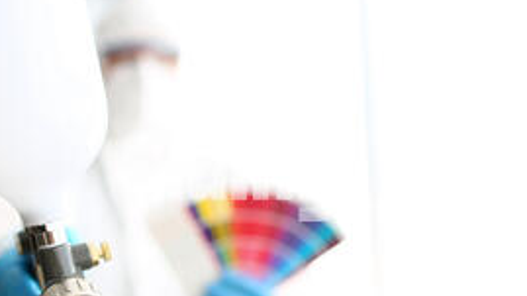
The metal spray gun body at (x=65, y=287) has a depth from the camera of 0.41 meters.
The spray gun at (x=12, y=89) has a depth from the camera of 0.40 meters.
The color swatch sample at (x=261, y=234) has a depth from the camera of 0.82 meters.
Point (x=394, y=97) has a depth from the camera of 1.10 meters.
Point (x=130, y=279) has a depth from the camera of 1.00 meters.
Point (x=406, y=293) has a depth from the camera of 1.14 meters.
